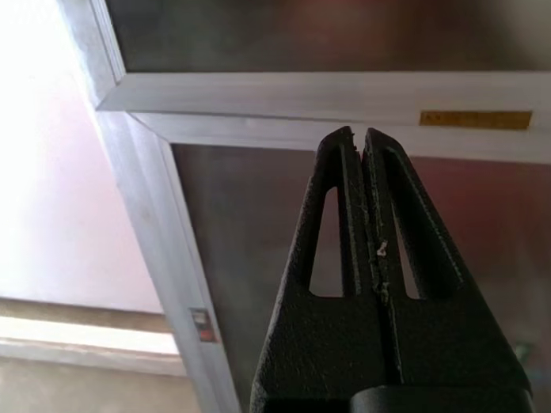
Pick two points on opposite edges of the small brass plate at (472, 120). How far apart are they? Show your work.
Actual span: about 8.8 cm
Endpoints: (419, 120), (530, 121)
Span in pixels = sqrt((530 - 419)^2 + (121 - 120)^2) = 111 px
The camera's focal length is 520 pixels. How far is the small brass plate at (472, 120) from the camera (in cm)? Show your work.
Depth = focal length * actual span / span in pixels = 520 * 8.8 / 111 = 41.2 cm
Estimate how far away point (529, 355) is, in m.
0.663
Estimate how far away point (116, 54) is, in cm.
43.1
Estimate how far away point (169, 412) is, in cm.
115.4
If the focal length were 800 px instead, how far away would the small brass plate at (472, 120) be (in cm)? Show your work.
Depth = focal length * actual span / span in pixels = 800 * 8.8 / 111 = 63.4 cm
